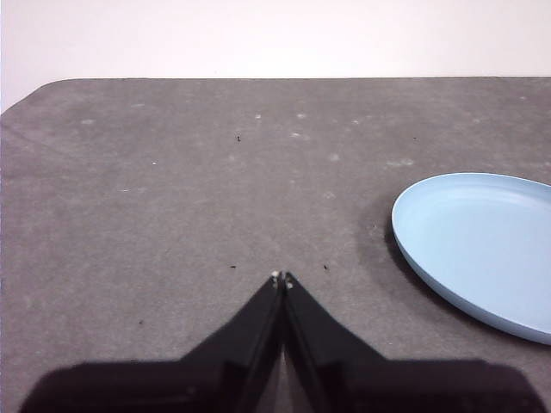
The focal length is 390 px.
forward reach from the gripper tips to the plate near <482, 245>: 18.3 cm
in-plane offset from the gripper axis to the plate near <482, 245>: Right 16.8 cm, down 7.4 cm
